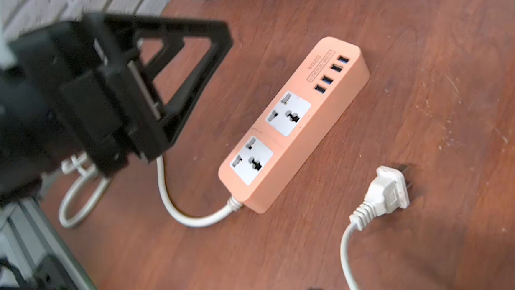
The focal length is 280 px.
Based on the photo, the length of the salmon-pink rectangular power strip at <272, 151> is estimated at 15.9 cm.
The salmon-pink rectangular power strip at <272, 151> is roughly 5.6 cm across.
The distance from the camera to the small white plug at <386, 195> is 18.9 cm.
